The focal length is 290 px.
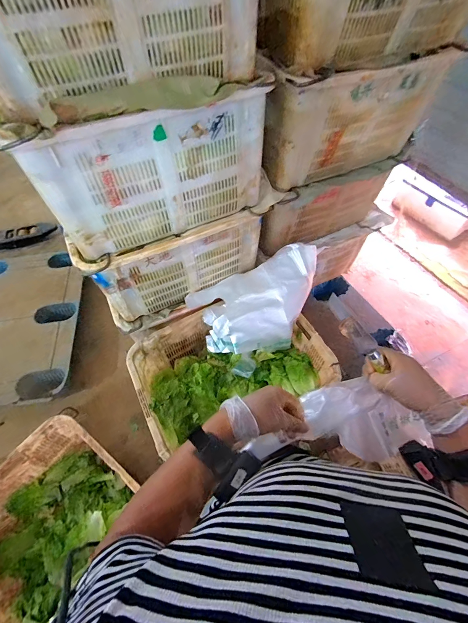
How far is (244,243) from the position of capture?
1096 millimetres

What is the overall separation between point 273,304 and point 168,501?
804 mm

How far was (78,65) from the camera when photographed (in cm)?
57.7

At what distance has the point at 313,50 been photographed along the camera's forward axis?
70.4 cm

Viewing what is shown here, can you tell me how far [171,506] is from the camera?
351mm

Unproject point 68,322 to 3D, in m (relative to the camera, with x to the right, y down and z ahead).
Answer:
(-0.905, 0.061, 1.605)

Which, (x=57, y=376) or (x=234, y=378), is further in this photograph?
(x=57, y=376)

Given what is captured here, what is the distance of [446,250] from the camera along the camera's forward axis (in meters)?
2.06

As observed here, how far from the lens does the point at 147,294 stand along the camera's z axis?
107.7 centimetres

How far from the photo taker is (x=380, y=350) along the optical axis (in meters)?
0.45

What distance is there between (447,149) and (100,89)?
5.682ft

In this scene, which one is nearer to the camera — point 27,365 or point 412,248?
point 27,365

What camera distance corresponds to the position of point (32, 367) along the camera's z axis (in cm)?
147.0

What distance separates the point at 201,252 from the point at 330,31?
2.155ft

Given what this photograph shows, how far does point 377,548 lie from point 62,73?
85.7 centimetres

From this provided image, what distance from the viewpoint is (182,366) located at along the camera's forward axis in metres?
1.24

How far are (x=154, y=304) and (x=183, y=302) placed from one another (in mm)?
118

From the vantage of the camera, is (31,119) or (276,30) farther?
(276,30)

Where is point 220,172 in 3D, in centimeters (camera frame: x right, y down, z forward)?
(-4.0, -39.8, 84.1)

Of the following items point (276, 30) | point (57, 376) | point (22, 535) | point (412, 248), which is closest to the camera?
point (276, 30)

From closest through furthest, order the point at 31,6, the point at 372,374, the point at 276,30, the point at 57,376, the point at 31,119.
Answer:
the point at 372,374 < the point at 31,6 < the point at 31,119 < the point at 276,30 < the point at 57,376

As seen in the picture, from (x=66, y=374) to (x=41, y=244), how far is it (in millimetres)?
1235

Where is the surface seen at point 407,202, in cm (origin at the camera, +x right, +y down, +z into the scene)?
(128.2, -80.6, 216.9)
